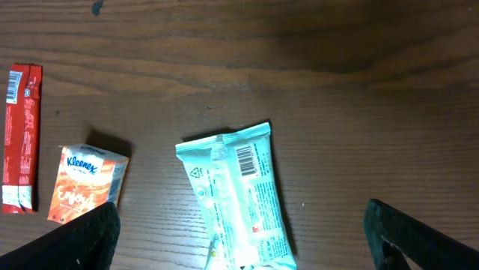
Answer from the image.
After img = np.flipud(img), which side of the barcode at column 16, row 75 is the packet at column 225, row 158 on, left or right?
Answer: right
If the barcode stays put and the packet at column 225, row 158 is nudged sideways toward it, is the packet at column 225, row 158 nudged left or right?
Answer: left
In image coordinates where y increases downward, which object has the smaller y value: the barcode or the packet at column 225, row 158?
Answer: the barcode
